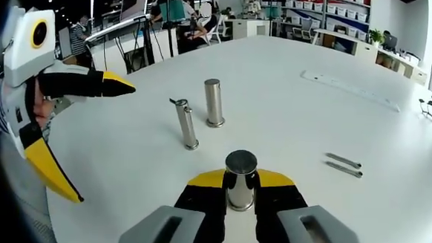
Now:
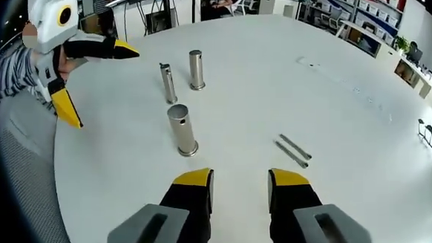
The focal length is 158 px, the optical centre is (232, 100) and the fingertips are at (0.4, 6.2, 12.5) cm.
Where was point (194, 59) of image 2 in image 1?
[212, 89]
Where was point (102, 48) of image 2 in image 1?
[87, 83]
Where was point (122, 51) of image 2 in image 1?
[113, 86]
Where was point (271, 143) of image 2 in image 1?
[321, 164]
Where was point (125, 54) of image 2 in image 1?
[117, 90]
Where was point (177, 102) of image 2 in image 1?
[200, 147]
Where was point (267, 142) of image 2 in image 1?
[316, 163]
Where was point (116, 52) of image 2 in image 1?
[106, 87]
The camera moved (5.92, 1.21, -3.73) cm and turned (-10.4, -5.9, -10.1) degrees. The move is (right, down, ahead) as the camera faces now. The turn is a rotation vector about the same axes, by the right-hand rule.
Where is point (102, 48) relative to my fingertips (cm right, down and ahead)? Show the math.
Same point in image 1: (87, 83)
Lens distortion: too large to triangulate
Depth by eye: about 17.1 cm
Right of the camera: about -20.2 cm
Down from the camera: about -8.1 cm
Offset = (right, down, depth) - fingertips = (-20.2, -8.1, 17.1) - (0.4, 6.2, 12.5) = (-20.6, -14.3, 4.6) cm
Between the fingers? no
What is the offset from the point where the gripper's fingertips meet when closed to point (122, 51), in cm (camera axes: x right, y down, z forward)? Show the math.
Same point in image 1: (113, 86)
Lens distortion: too large to triangulate
Depth by eye: about 19.5 cm
Right of the camera: about -17.4 cm
Down from the camera: about -7.8 cm
Offset = (right, down, depth) - fingertips = (-17.4, -7.8, 19.5) - (0.4, 6.2, 12.5) = (-17.8, -14.0, 7.0) cm
Between the fingers? no
